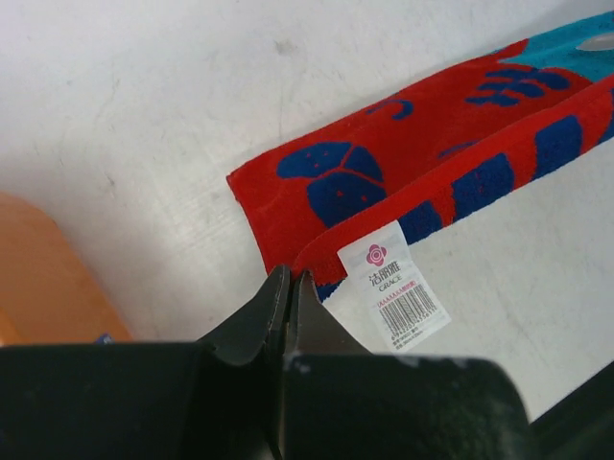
When pixel (603, 291) and pixel (90, 55) are compared by distance to the camera, the closer is pixel (90, 55).
The difference in camera distance, pixel (487, 239) minus pixel (211, 413), is 12.9 inches.
As far as I can tell, pixel (54, 167) is 12.4 inches from the camera.
In camera coordinates, pixel (243, 207) has a depth of 12.6 inches.
In camera coordinates, pixel (476, 262) has a depth of 14.5 inches.
A string stretched from pixel (243, 207) to pixel (54, 167) would measure 6.4 inches.
Pixel (487, 239) and pixel (476, 262) are 1.0 inches apart.
